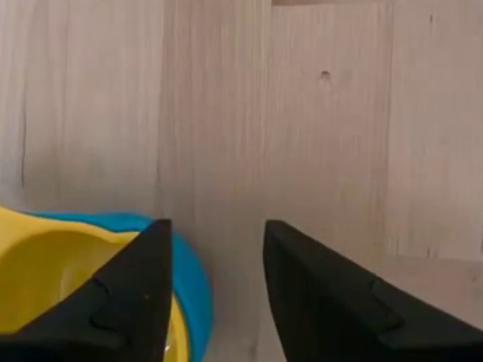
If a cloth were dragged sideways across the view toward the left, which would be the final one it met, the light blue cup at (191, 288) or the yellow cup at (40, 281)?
the yellow cup
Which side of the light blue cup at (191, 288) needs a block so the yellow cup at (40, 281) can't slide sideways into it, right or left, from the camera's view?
left
